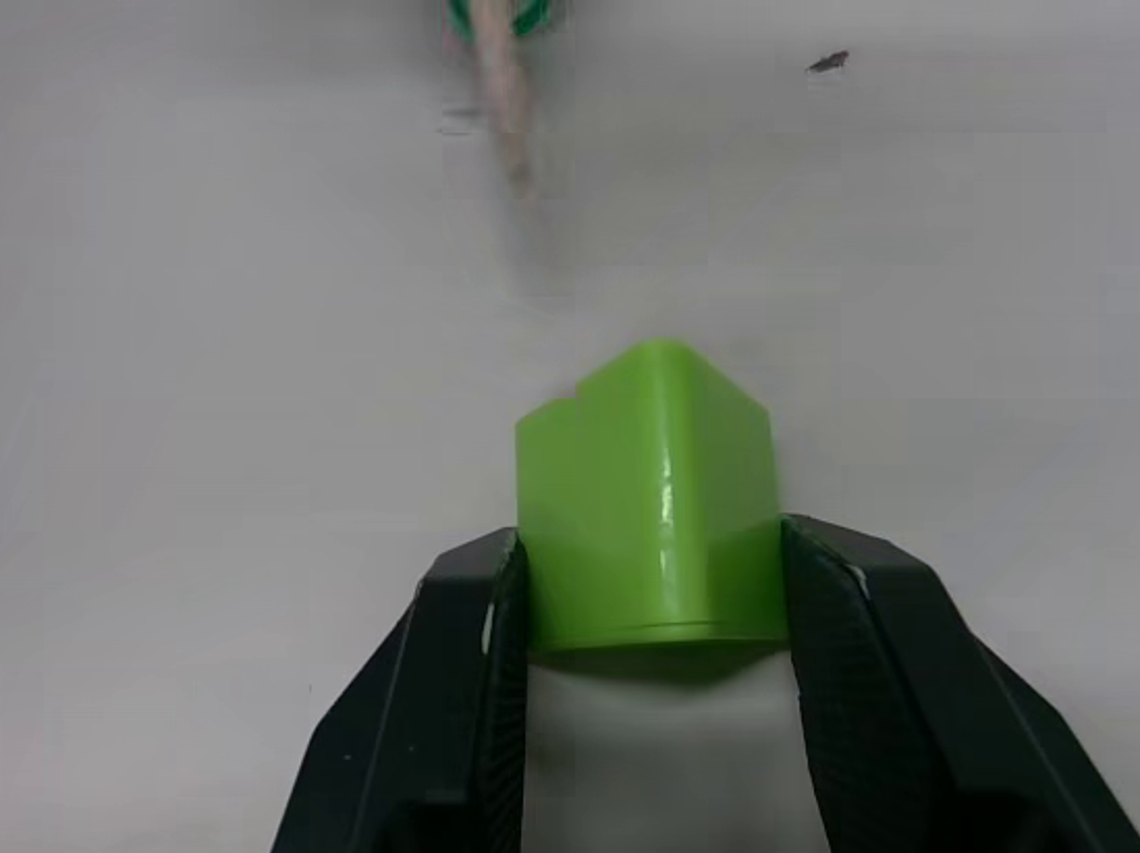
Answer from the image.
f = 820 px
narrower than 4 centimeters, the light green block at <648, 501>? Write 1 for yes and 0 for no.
1
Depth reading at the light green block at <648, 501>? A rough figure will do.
8 centimeters
